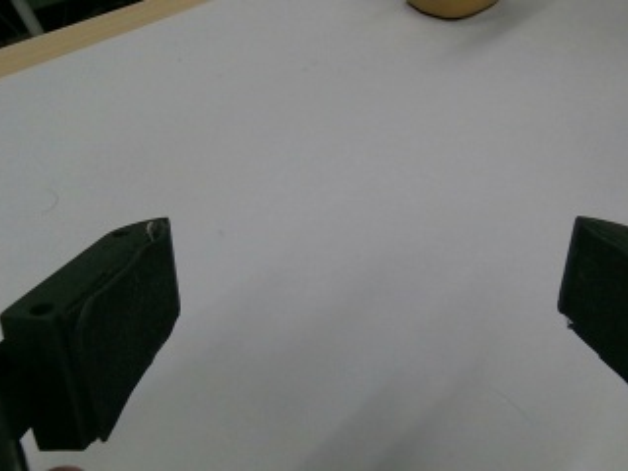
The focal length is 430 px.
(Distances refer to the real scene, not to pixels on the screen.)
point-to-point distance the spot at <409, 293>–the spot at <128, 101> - 0.219 m
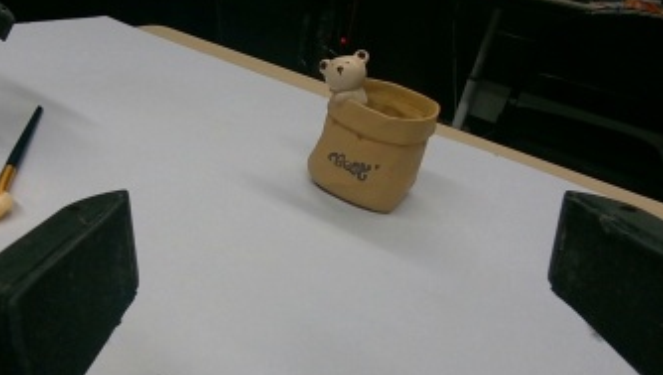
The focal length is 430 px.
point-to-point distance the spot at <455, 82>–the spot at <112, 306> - 1.967 m
